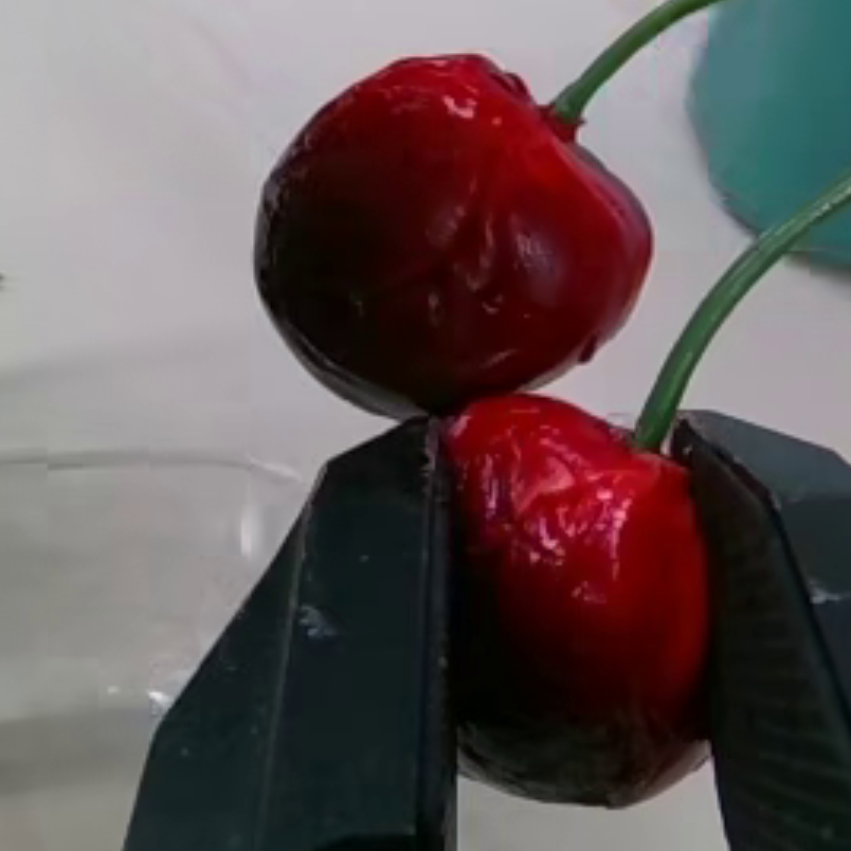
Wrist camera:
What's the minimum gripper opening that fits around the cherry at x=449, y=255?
2.7 cm.
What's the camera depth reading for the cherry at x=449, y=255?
9.1 cm.
